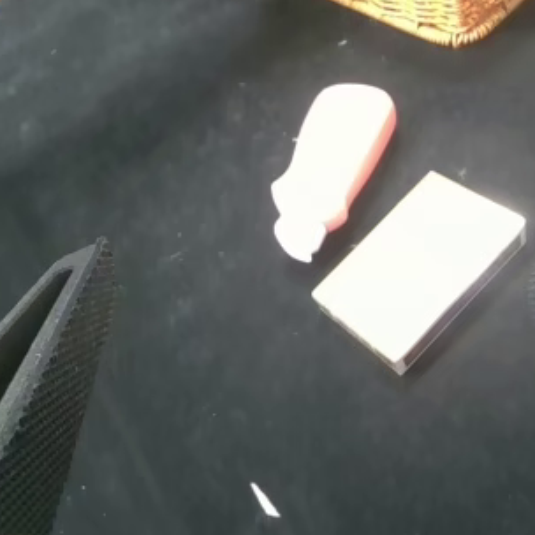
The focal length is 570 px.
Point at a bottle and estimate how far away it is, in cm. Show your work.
Position in the image: (351, 117)
Endpoints: (294, 152), (362, 186)
Span in pixels = √((362 − 294)² + (186 − 152)²) = 76 px
Actual span ≈ 4.7 cm
Depth = focal length × actual span ÷ span in pixels = 570 × 4.7 ÷ 76 = 35.2 cm
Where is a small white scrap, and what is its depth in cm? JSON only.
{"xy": [261, 497], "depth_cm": 27.9}
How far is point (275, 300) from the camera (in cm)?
33.1
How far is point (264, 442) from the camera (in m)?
0.292
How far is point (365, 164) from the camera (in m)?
0.333
